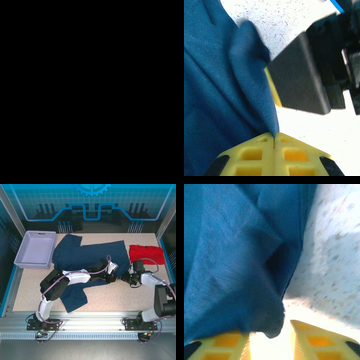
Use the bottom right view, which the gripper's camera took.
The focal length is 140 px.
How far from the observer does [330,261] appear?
94 millimetres

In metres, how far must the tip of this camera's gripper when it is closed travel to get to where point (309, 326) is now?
0.026

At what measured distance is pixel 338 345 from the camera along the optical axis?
0.060 metres

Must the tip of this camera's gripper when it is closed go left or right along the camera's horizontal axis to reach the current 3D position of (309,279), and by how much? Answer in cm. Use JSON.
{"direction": "right", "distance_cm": 2.7}

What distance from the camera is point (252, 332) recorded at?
0.082 m

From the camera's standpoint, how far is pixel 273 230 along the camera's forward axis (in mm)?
83

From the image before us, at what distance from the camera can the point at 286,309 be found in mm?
112

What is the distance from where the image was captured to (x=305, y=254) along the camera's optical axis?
0.328 feet

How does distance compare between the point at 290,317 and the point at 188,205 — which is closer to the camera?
the point at 290,317

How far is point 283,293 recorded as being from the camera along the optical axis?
0.331 ft

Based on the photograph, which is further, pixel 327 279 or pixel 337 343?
pixel 327 279

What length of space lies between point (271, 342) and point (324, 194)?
11.8 cm

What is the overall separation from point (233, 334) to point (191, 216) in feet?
0.392

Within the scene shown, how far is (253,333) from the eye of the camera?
0.281 feet

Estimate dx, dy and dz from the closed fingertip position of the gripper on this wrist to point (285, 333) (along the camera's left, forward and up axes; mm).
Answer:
(-11, 23, -14)

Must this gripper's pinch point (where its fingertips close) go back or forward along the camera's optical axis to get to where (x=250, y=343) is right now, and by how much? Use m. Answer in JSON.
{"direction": "back", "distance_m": 0.018}

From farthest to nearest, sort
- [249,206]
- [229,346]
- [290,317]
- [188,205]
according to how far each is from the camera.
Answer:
1. [188,205]
2. [290,317]
3. [249,206]
4. [229,346]

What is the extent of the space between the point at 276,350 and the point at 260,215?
108 millimetres

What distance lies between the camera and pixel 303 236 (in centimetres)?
9.7

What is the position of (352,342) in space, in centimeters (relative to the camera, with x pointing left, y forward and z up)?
(-3.5, 6.2, -3.1)

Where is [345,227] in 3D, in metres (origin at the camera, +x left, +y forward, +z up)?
(-0.045, 0.088, 0.027)

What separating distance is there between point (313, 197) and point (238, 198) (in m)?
0.047

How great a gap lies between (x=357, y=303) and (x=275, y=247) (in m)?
0.063

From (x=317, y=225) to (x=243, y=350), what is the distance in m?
0.084

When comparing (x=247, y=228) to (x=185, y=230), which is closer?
(x=247, y=228)

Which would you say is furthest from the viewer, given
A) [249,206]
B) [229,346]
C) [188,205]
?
[188,205]

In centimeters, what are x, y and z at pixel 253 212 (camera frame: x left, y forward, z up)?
(1.0, 8.0, 3.3)
